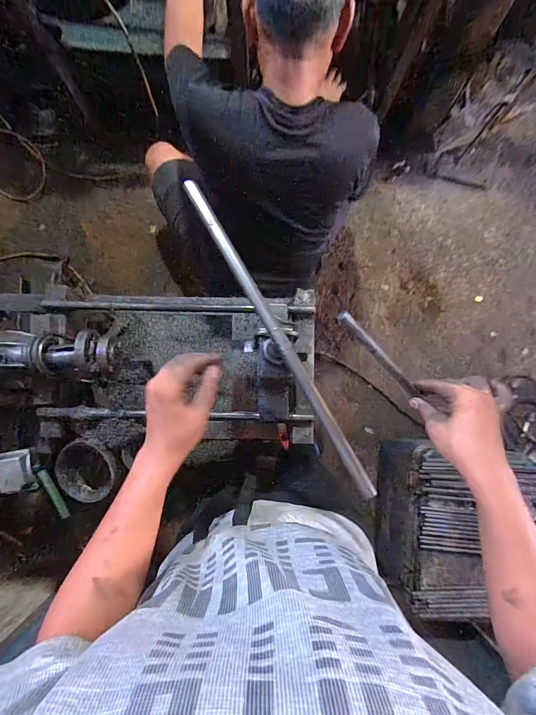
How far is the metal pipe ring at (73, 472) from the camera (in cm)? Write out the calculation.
Edges: (85, 438), (85, 504)
Actual size ≈ 13.1 cm
Size in pixels = 504 - 438 = 66 px
Focal length ≈ 350 px
Distance = focal length * actual size / size in pixels = 350 * 13.1 / 66 = 69.5 cm
